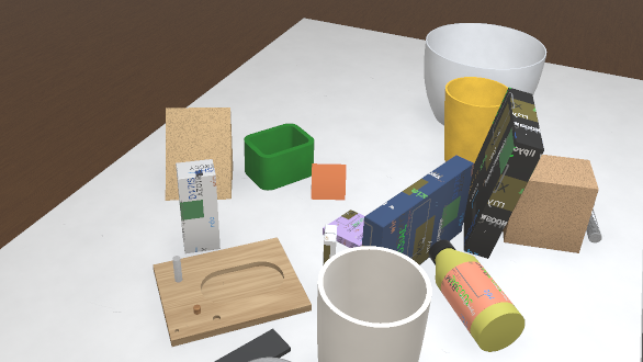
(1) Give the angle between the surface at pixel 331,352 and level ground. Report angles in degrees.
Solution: 88°.
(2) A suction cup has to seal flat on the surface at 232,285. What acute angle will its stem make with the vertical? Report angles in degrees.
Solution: 0°.
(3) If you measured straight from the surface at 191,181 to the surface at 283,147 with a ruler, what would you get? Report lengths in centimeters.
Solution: 25.0 cm.
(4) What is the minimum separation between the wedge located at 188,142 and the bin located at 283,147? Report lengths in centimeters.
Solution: 1.7 cm.
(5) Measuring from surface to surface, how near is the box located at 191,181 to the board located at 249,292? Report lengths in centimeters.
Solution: 1.2 cm.
